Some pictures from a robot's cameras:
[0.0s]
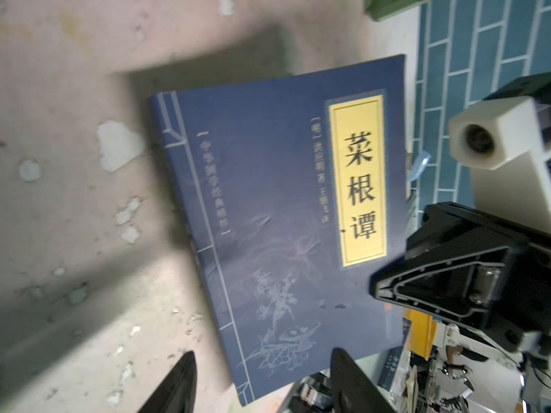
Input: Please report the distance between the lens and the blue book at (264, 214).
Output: Estimated at 4.8 inches.
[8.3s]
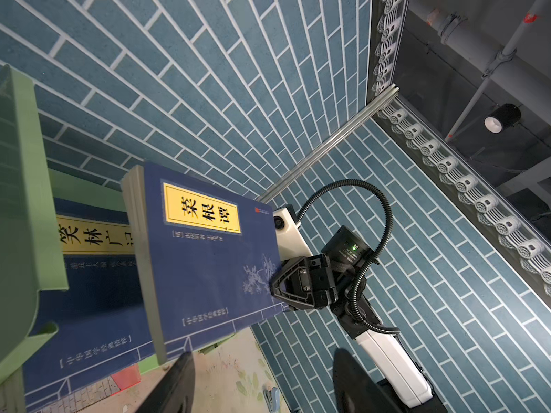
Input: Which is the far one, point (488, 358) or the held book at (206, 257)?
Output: That would be point (488, 358).
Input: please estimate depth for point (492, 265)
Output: Point (492, 265) sits about 28.8 inches away.
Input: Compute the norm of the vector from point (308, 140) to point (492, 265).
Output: 27.1 inches
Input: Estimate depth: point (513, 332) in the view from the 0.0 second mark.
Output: It's roughly 5.2 inches from the lens.
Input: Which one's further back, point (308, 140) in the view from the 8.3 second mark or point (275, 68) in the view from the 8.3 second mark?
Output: Point (308, 140) in the view from the 8.3 second mark.
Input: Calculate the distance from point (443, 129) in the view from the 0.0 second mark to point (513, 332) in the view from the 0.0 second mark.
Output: ~23.6 inches
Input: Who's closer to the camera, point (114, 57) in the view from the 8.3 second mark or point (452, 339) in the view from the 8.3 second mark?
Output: Point (114, 57) in the view from the 8.3 second mark is closest.
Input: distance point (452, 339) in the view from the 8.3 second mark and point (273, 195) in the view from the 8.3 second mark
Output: 30.3 inches or so.
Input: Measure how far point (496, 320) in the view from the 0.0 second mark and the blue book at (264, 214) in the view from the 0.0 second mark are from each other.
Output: Straight line: 5.7 inches.
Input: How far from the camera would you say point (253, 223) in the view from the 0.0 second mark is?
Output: About 4.7 inches.
